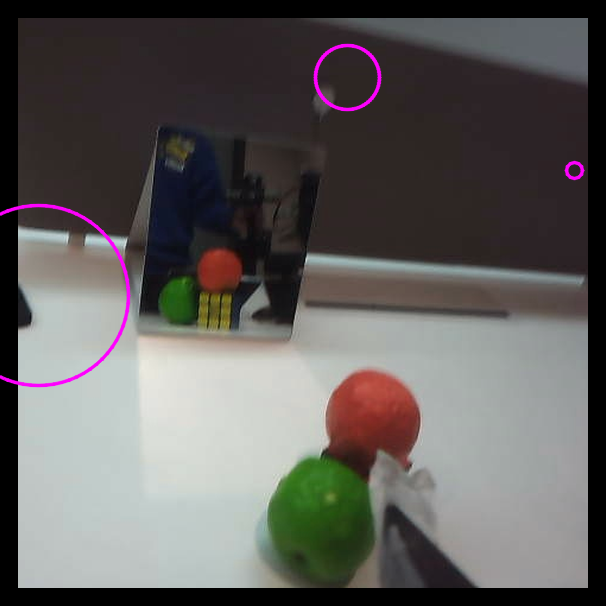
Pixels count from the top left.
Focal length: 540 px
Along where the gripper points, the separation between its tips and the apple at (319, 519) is 19.2 cm.
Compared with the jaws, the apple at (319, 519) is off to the right.
